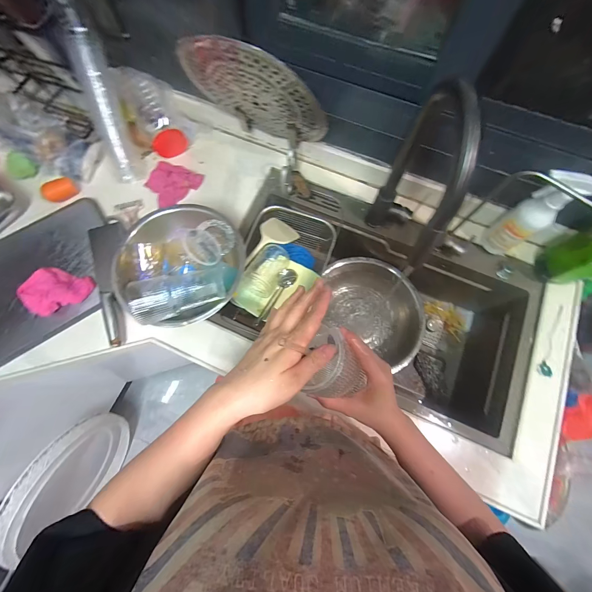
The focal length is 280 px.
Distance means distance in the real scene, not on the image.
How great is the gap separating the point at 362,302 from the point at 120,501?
2.322 feet

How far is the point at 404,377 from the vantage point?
2.770ft

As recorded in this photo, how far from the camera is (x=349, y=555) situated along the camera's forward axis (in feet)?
0.697

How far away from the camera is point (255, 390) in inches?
10.96

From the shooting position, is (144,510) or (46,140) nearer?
(144,510)

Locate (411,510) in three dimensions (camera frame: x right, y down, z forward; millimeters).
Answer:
(101, 189, 244)

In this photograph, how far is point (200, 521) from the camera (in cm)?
21.7

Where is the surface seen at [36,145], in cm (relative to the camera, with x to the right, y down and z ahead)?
(-66.0, -38.2, 70.3)

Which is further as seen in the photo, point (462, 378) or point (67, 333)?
point (462, 378)

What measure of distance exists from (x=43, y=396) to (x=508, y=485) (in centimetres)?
132.4

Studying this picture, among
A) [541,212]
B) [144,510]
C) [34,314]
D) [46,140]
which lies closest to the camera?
[144,510]

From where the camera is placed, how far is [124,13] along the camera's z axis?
63.8 centimetres

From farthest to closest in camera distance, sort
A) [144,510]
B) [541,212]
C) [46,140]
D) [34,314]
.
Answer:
[46,140]
[34,314]
[541,212]
[144,510]

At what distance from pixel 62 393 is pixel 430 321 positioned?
130.8 cm

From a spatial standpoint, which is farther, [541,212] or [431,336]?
[431,336]

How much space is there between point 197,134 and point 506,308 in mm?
997

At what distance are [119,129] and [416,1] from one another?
0.757 m

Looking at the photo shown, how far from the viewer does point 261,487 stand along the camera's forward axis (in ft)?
0.858

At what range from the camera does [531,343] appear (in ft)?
2.080

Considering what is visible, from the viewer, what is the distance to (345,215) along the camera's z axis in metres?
0.742

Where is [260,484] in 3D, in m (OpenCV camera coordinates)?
(-0.034, 0.182, 0.267)

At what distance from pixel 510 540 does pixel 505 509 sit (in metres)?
0.325

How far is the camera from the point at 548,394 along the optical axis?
592mm
